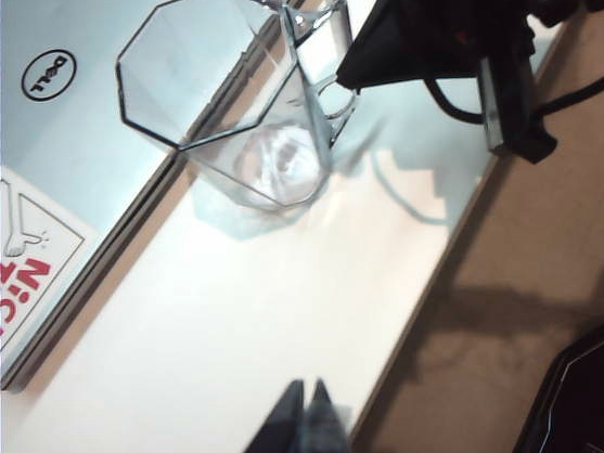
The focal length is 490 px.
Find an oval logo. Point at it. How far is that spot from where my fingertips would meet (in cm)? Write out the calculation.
Where the fingertips would meet: at (308, 399), depth ≈ 9.5 cm
Oval logo: at (49, 75), depth ≈ 32.3 cm
Ahead = object depth − fingertip depth = 32.3 − 9.5 = 22.8 cm
Right of the fingertips ≈ -19.1 cm
Down from the fingertips ≈ -12.1 cm
Total distance = √(ahead² + right² + down²) = √(22.8² + (-19.1)² + (-12.1)²) = 32.1 cm
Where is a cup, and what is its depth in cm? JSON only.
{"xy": [225, 73], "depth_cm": 28.8}
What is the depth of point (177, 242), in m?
0.29
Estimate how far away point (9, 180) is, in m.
0.30
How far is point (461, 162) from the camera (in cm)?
27.9
